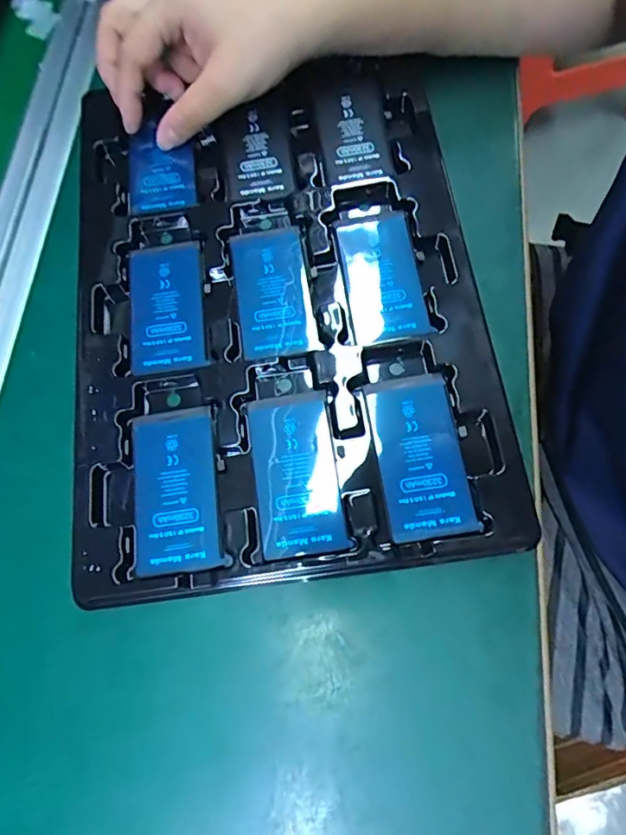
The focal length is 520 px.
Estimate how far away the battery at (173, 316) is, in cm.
30.4
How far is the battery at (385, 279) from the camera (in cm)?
30.4
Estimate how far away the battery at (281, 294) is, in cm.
30.2
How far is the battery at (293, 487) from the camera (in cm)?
26.9
